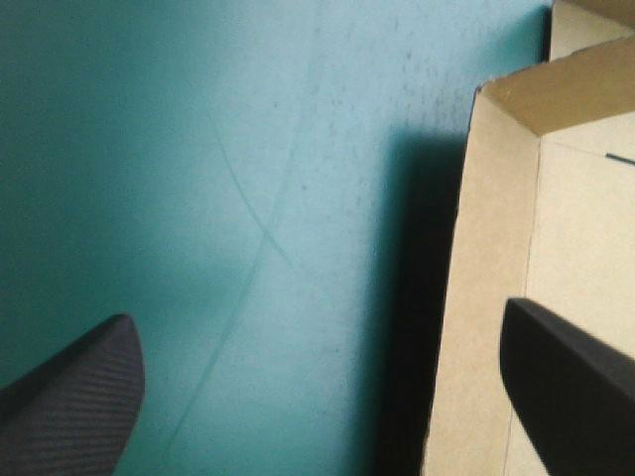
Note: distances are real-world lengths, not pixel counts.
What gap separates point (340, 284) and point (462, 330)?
0.236ft

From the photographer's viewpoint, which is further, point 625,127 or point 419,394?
point 625,127

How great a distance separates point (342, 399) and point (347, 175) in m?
0.129

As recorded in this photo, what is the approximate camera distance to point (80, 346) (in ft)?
0.323

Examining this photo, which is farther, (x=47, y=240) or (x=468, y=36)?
(x=468, y=36)

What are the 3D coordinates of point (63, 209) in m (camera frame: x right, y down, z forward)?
(-0.120, -0.002, 0.238)

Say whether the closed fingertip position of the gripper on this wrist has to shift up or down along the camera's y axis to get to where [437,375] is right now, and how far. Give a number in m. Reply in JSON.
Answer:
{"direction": "down", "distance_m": 0.052}

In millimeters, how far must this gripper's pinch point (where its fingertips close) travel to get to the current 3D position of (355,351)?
174

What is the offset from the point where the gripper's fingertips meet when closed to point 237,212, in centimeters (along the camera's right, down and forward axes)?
(-4.3, -3.2, 14.6)

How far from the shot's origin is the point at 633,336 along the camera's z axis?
357mm

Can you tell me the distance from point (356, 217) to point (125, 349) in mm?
194

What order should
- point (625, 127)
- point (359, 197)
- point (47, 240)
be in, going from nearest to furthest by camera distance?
point (47, 240) → point (359, 197) → point (625, 127)

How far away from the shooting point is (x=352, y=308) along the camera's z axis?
0.286 meters

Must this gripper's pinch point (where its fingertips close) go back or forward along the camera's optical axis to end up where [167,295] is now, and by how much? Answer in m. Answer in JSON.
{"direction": "forward", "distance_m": 0.132}

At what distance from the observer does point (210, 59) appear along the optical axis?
0.872 ft

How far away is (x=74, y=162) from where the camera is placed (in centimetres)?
24.1

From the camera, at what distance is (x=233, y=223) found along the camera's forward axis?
0.868 ft

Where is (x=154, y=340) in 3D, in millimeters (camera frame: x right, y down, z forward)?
(-80, 64, 249)

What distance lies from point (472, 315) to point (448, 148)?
0.345 feet

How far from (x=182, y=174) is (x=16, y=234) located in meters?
0.080

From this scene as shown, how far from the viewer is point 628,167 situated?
0.363 m

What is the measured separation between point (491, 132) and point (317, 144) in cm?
10.3

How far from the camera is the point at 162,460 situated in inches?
9.75

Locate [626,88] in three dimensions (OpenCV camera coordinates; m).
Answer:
(0.170, -0.068, 0.269)

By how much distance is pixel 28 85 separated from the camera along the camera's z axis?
236mm

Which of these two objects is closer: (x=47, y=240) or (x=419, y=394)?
(x=47, y=240)

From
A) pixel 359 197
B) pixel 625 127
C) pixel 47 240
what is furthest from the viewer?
pixel 625 127
